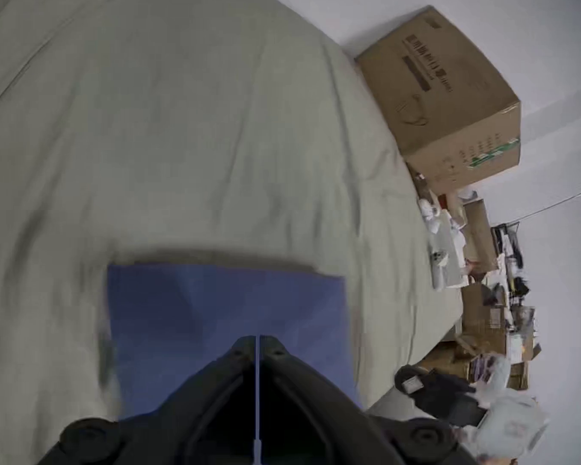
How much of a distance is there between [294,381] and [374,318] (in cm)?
31.5

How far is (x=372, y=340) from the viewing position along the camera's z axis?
327 millimetres

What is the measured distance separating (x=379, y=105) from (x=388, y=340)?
0.855 m

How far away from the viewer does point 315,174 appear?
0.343 meters

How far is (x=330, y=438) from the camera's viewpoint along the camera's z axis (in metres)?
0.048

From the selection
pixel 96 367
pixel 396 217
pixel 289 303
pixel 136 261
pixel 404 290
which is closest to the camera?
pixel 96 367

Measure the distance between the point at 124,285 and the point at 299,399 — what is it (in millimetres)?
139

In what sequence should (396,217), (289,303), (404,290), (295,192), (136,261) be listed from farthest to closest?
(396,217) → (404,290) → (295,192) → (289,303) → (136,261)

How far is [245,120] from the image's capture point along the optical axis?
281 mm

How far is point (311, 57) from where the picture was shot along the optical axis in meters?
0.533

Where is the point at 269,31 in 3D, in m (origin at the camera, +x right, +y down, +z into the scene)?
(-0.032, -0.470, 0.443)

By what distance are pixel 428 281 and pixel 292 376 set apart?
2.089ft

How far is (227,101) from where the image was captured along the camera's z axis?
27.1 centimetres

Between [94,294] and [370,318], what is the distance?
0.340 m

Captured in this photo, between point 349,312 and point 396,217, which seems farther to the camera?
point 396,217

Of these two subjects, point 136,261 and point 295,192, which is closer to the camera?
point 136,261

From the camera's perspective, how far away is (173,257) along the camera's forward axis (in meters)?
0.176

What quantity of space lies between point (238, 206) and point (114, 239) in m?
0.121

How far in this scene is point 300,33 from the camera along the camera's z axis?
23.03 inches

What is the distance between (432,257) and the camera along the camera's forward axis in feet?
2.212

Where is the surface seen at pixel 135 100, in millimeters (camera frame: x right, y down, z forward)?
(-149, -134, 185)

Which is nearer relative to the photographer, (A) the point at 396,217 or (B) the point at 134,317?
(B) the point at 134,317

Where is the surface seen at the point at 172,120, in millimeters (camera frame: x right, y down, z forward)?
(-115, -115, 209)
